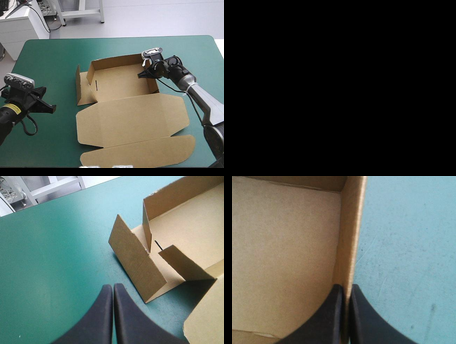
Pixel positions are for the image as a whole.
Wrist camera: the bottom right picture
1. is the spot at (274, 222) closer than 40 centimeters to the camera
Answer yes or no.
yes
2. Compared with the spot at (435, 317), is the spot at (316, 318) farther from the camera? Answer yes or no.
no
3. The spot at (353, 309) is it farther from camera than the spot at (445, 286)? Answer yes or no.
no
4. Next, the distance between the spot at (274, 222) and the spot at (418, 317). Reply in plain English.
That's roughly 20.2 centimeters.
5. Give me the depth of the spot at (418, 317). Reply in plain English.
The camera is 21.3 centimeters from the spot at (418, 317).
6. What distance separates the spot at (353, 309) from the spot at (435, 317)? Reply in plain English.
I'd say 17.4 centimeters.
7. What's the depth to the spot at (295, 282)? Reply in plain English.
The camera is 19.2 centimeters from the spot at (295, 282).
